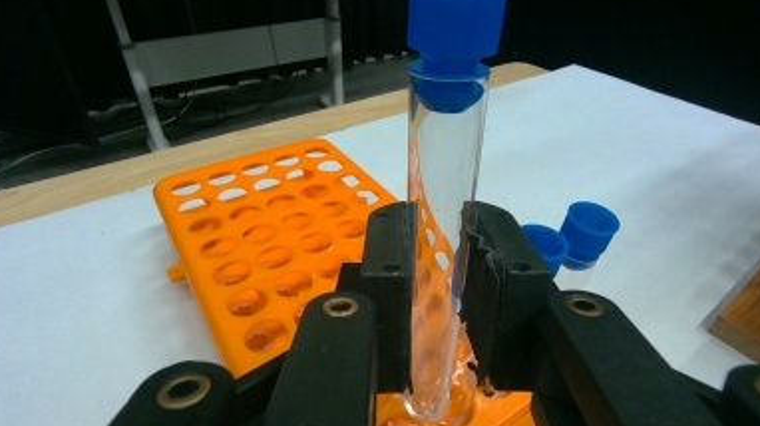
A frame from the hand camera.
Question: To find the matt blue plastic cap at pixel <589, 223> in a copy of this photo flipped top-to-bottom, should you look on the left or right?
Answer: right

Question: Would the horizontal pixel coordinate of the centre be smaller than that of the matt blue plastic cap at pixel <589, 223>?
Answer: yes

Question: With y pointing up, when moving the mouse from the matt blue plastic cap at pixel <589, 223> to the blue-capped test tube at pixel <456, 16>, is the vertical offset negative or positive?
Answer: positive

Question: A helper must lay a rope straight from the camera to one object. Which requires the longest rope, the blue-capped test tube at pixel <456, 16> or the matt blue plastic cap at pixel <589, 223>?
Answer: the matt blue plastic cap

